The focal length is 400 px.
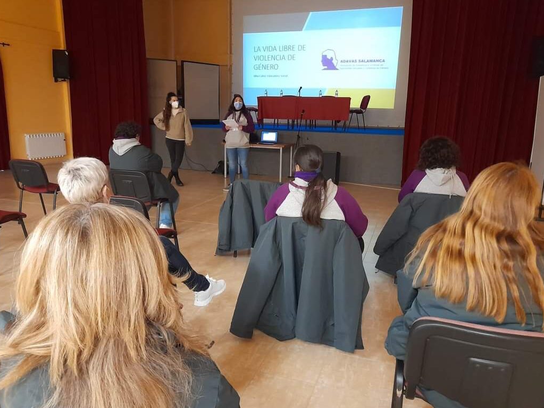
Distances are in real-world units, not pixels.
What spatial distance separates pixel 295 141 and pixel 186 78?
351 centimetres

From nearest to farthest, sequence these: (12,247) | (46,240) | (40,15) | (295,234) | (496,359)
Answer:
(46,240) → (496,359) → (295,234) → (12,247) → (40,15)

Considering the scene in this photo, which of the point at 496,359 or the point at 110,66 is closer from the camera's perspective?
the point at 496,359

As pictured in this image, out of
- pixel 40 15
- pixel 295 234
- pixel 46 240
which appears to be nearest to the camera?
pixel 46 240

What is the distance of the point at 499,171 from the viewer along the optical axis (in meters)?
1.23

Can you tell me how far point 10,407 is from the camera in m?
0.69

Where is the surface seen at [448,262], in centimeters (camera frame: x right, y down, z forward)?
(53, 18, 120)

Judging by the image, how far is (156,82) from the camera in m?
9.30

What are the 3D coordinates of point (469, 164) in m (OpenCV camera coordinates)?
(3.31, -0.66, 6.67)

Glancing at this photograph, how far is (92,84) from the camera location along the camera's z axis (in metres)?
8.07

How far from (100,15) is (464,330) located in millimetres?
8960

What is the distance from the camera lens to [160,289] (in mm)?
732

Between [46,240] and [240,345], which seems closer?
[46,240]

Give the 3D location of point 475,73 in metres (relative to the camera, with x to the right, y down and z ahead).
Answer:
(3.22, -2.06, 6.27)

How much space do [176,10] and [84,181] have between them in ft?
31.9

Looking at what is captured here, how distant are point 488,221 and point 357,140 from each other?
5.94 meters

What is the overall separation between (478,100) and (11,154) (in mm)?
8043

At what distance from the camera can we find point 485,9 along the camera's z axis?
19.7 feet

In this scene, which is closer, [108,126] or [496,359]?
[496,359]

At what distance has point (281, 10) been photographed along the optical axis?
9.01 meters

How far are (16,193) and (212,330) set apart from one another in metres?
4.63

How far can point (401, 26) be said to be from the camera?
807cm

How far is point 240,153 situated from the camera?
608 cm
